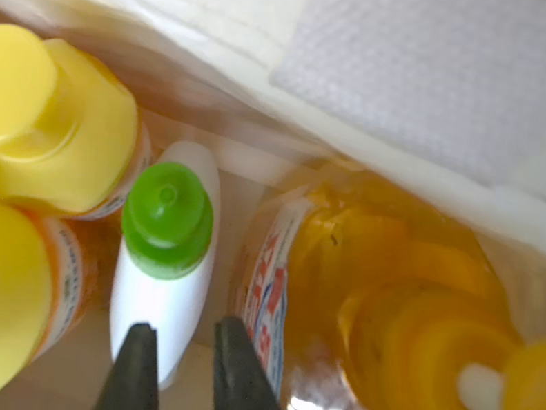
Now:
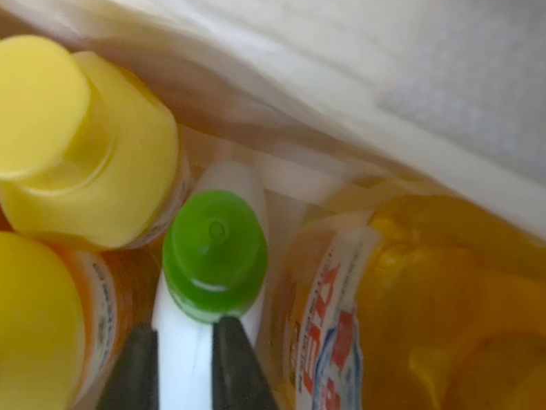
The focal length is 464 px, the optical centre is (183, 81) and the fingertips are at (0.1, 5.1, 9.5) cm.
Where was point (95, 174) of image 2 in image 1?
[62, 144]
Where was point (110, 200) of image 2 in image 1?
[75, 169]
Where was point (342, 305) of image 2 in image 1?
[277, 264]
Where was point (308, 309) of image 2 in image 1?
[254, 273]
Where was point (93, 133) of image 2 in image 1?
[61, 108]
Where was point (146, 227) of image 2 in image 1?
[108, 195]
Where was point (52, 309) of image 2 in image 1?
[22, 263]
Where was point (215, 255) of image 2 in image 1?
[165, 217]
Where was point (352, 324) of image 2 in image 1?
[282, 277]
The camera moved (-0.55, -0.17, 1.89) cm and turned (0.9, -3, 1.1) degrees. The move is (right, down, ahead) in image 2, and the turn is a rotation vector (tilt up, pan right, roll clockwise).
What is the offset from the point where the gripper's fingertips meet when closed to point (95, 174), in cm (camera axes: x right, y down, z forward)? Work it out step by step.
Match in image 1: (62, 144)
Lens distortion: small
Without the rotation = (62, 144) rotated by (-0.9, 3, -1.1) degrees = (89, 153)
Disparity in y = 153 − 174 = -21 px
Pixels from centre = 153 − 81 = 72 px
Depth = (focal length × move down − pixels from centre × move ahead) ÷ disparity = (464 × (-0.17) − 72 × 1.89) ÷ (-21) = (-78.88 − 136.08) ÷ (-21) = -214.96 ÷ (-21) = 10.2 cm
Right of the camera = (x − centre x) × depth ÷ focal length = (95 − 183) × 10.2 ÷ 464 = -1.9 cm
Down from the camera = (y − centre y) × depth ÷ focal length = (174 − 81) × 10.2 ÷ 464 = 2.0 cm
From the fingertips = (right, down, depth) − fingertips = (-1.9, 2.0, 10.2) − (0.1, 5.1, 9.5) = (-2.0, -3.1, 0.7) cm
Between the fingers? no
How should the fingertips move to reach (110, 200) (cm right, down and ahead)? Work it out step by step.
Match in image 1: (75, 169)
Lens distortion: small
Without the rotation = (75, 169) rotated by (-0.9, 3, -1.1) degrees = (102, 177)
Disparity in y = 177 − 200 = -23 px
Pixels from centre = 177 − 81 = 96 px
Depth = (focal length × move down − pixels from centre × move ahead) ÷ disparity = (464 × (-0.17) − 96 × 1.89) ÷ (-23) = (-78.88 − 181.44) ÷ (-23) = -260.32 ÷ (-23) = 11.3 cm
Right of the camera ≈ -1.8 cm
Down from the camera ≈ 2.7 cm
From the fingertips = (right, down, depth) − fingertips = (-1.8, 2.7, 11.3) − (0.1, 5.1, 9.5) = (-1.9, -2.4, 1.8) cm
Between the fingers? no
